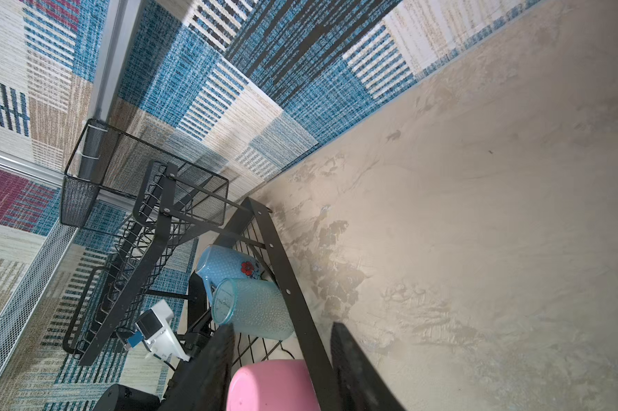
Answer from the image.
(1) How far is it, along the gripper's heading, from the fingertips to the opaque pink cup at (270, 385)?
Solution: 8.0cm
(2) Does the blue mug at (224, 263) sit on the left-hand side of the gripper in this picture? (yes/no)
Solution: Yes
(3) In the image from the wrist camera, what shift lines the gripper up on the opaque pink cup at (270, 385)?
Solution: Left by 1.3cm, down by 18.2cm
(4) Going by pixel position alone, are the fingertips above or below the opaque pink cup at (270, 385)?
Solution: Above
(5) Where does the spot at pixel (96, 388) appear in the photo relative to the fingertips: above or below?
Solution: Below
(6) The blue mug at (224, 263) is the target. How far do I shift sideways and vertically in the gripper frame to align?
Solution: Left by 10.7cm, down by 18.9cm
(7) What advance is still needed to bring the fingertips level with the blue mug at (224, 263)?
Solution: 27.4cm
